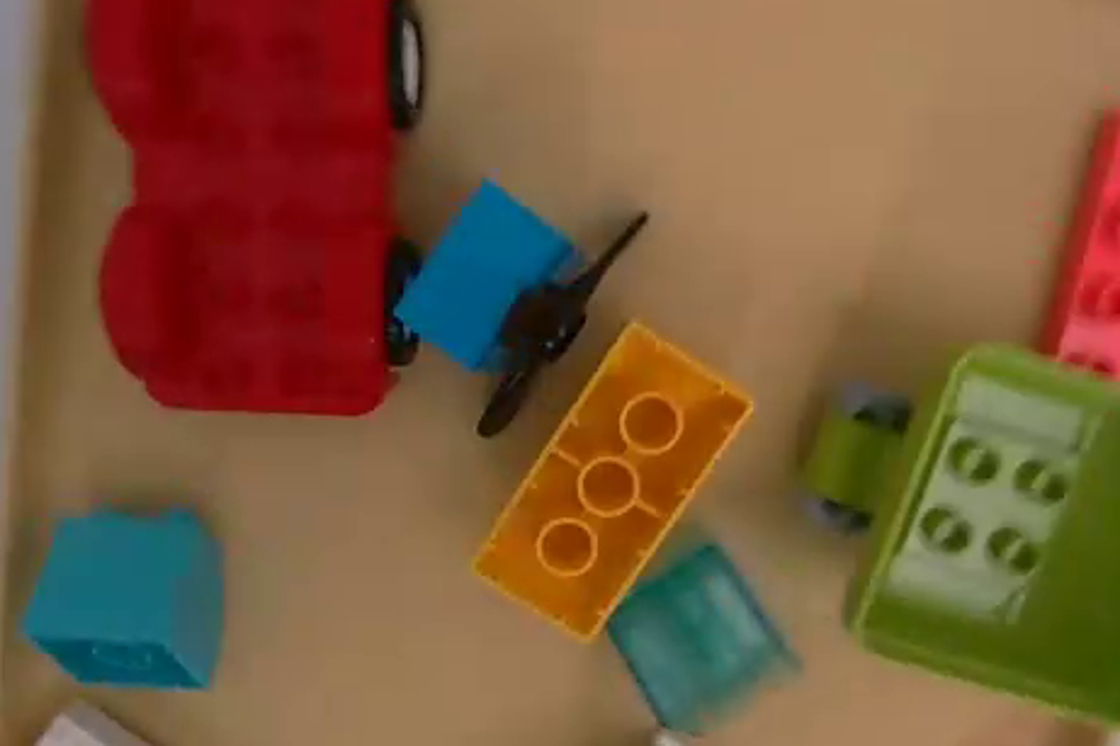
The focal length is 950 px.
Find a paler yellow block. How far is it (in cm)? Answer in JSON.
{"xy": [652, 421], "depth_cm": 20.0}
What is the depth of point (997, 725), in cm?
23.6
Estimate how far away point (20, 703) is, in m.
0.238
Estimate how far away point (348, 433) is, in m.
0.222
